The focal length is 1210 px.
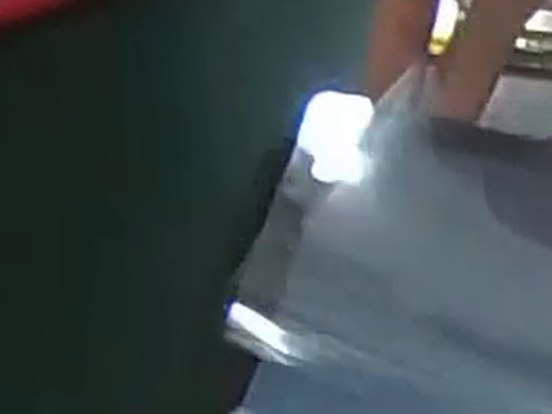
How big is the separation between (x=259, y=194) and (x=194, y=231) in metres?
0.028

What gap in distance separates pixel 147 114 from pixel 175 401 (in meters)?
0.106

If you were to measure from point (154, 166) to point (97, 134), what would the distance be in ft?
0.077

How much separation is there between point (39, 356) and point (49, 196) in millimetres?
57

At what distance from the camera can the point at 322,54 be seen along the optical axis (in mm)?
423

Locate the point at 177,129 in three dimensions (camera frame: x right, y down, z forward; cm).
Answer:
(-3.5, -2.8, 43.8)

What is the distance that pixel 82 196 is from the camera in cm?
44.5

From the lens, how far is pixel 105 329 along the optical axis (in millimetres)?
449

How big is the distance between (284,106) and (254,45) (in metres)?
0.026

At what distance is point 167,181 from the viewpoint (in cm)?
44.6

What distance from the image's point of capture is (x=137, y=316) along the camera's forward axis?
45.0cm

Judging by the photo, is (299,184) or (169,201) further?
(169,201)

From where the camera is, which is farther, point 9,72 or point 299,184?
point 9,72

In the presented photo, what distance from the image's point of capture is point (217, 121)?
1.436 feet

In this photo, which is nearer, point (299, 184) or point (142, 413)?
point (299, 184)

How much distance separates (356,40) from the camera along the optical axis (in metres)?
0.421

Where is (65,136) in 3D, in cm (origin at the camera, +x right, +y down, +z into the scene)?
(-7.5, -2.5, 43.7)

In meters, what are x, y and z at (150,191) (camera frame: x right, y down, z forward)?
(-0.046, -0.006, 0.447)

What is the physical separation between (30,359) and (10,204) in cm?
5.6

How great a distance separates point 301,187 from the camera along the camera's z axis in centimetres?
26.0

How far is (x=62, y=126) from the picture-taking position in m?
0.436
